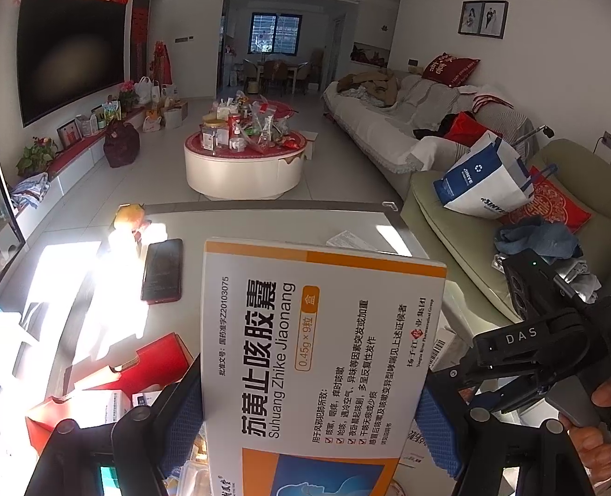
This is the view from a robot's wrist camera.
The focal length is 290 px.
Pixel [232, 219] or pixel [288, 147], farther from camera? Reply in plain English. Of pixel [232, 219] and pixel [288, 147], the more remote from the camera is pixel [288, 147].
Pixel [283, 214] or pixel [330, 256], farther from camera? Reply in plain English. Of pixel [283, 214] and pixel [330, 256], the more remote from the camera is pixel [283, 214].
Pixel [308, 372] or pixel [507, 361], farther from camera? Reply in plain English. Of pixel [308, 372] and pixel [507, 361], the more remote from the camera is pixel [507, 361].
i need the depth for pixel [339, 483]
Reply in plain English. Pixel [339, 483] lies at roughly 8 centimeters from the camera.
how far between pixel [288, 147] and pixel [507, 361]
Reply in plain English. In the real scene, pixel [288, 147] and pixel [507, 361] are separated by 149 centimeters, point to point.
